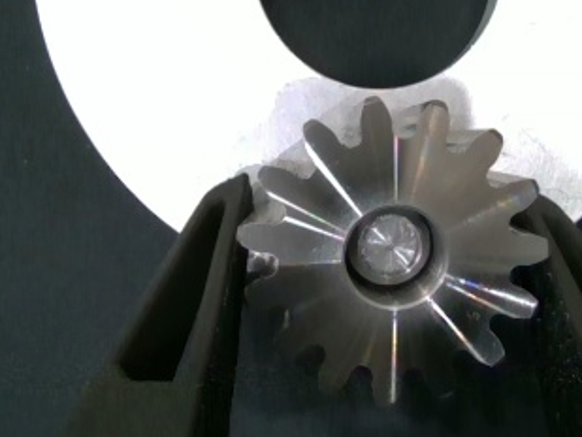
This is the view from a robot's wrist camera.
Along the optical axis, what's the offset from point (x=177, y=400) to the round white plate at pixel (x=157, y=55)?
A. 0.097m B. 0.067m C. 0.047m
Answer: C. 0.047m
Depth estimate for the larger gear at pixel (x=396, y=253), please.
A. 0.101m B. 0.055m C. 0.184m
Answer: A. 0.101m
From the camera's point of view, which is nearer: point (x=255, y=25) or point (x=492, y=245)?
A. point (x=492, y=245) B. point (x=255, y=25)
Answer: A. point (x=492, y=245)
Which is at less depth: point (x=112, y=388) or point (x=550, y=245)?
A. point (x=550, y=245) B. point (x=112, y=388)
Answer: B. point (x=112, y=388)
